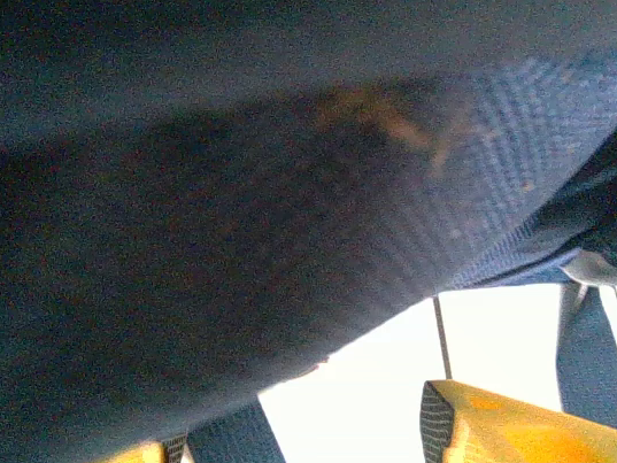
[request] Hey, which is nearer the camera, pixel (467, 303) or the strap @ (243, 462)?
[reply] Closer: the strap @ (243, 462)
[request] Hey, which is nearer the camera, pixel (446, 302) or pixel (257, 444)?
[reply] Closer: pixel (257, 444)
[request] Hey, which is nearer the camera, pixel (504, 371) or pixel (529, 404)?
[reply] Closer: pixel (529, 404)
